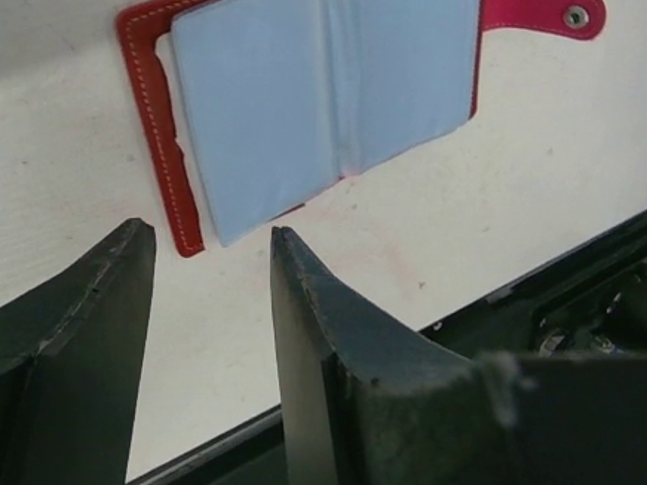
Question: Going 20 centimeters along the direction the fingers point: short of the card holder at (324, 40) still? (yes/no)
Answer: no

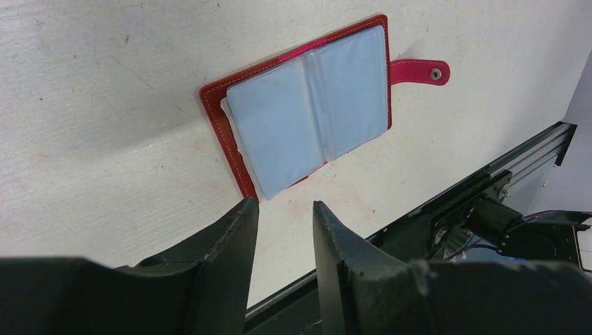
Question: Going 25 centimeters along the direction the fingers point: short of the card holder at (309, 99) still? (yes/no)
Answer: no

